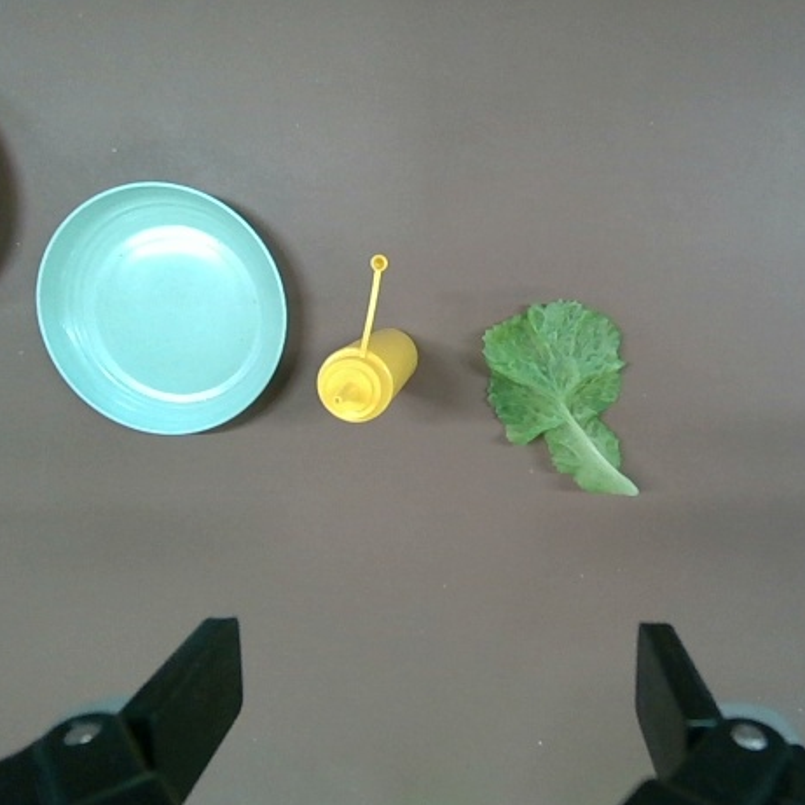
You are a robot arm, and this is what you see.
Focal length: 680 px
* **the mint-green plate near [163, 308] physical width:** 20 centimetres
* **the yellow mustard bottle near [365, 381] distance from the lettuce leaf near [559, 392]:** 18 centimetres
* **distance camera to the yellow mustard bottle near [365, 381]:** 41 centimetres
